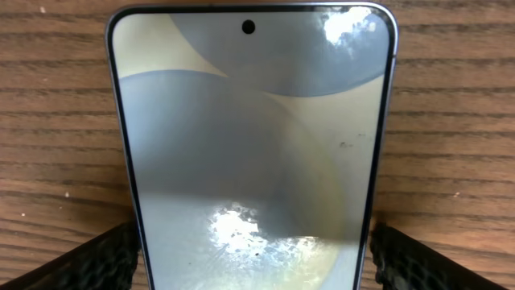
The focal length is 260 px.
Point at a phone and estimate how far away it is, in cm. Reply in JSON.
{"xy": [253, 83], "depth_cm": 7.4}
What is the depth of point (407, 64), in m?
0.076
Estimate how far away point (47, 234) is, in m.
0.096
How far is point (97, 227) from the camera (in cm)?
9.5
